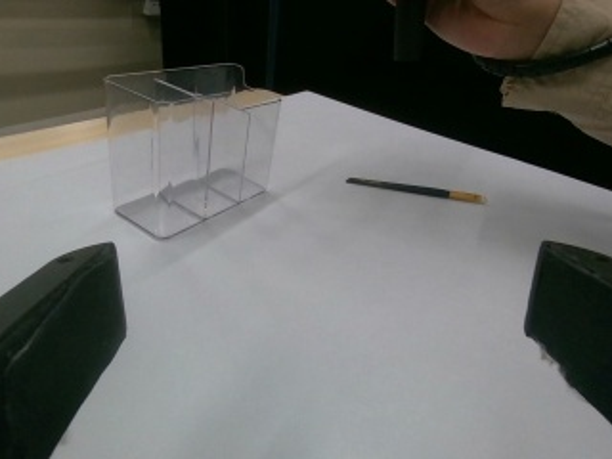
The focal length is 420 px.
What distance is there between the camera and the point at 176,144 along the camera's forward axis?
10.36 inches

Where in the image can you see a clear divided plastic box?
(194, 144)

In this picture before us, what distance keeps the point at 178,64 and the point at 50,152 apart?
1095 mm

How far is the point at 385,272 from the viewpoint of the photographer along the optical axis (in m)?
0.311

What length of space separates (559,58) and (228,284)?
11.49 inches

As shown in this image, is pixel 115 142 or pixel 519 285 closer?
pixel 115 142

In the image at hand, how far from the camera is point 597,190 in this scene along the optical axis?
0.540 m

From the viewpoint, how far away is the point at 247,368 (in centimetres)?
21.6

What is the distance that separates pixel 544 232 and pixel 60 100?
157.9cm

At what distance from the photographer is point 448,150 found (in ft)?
1.869

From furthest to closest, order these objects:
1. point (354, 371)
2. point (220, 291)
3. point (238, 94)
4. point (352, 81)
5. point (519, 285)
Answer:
1. point (352, 81)
2. point (238, 94)
3. point (519, 285)
4. point (220, 291)
5. point (354, 371)

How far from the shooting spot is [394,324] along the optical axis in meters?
0.265

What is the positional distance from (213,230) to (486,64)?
253mm

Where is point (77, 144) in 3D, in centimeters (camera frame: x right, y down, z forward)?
(-22.4, -8.3, 39.3)

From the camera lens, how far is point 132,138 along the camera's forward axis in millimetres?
265

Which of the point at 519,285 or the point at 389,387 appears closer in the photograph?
the point at 389,387

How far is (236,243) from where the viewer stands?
30.7 cm

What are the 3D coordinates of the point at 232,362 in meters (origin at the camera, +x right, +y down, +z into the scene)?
(-0.039, 0.070, 0.217)
